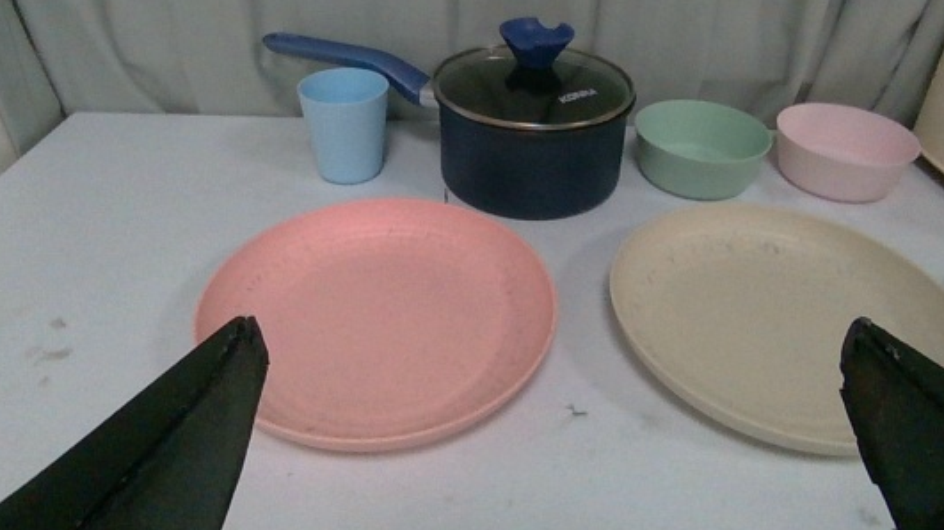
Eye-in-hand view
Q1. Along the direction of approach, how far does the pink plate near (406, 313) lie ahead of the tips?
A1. About 0.292 m

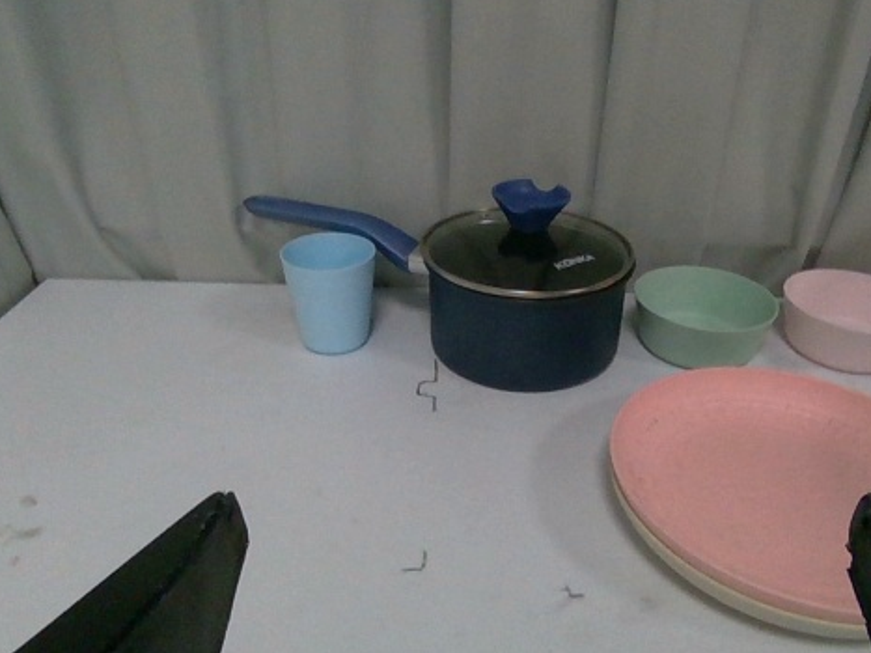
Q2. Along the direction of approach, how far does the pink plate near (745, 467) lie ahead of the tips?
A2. About 0.305 m

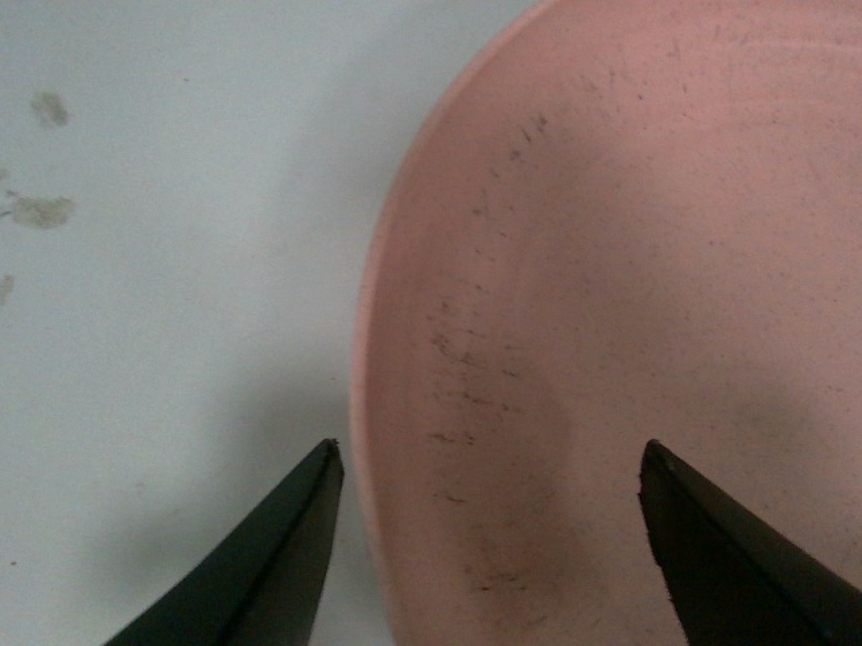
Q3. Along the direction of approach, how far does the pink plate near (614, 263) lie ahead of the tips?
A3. About 0.043 m

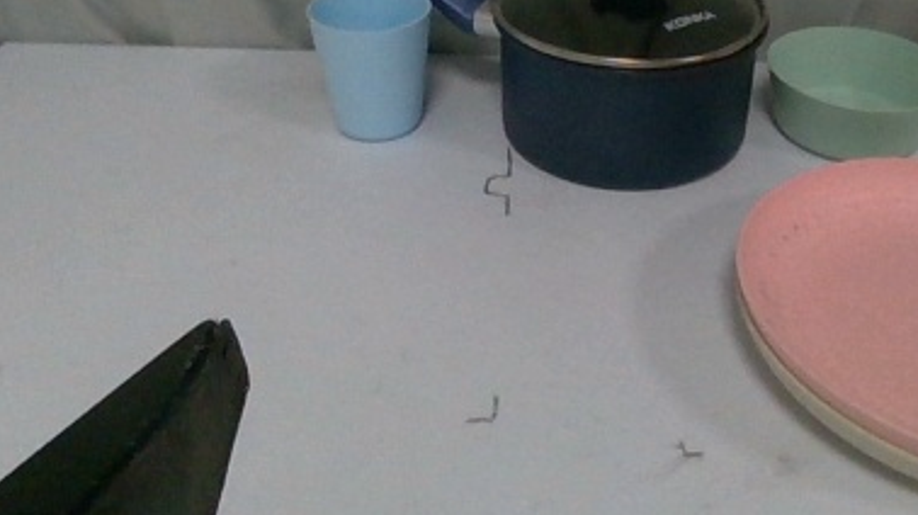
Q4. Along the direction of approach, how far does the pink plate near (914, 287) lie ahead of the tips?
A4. About 0.305 m

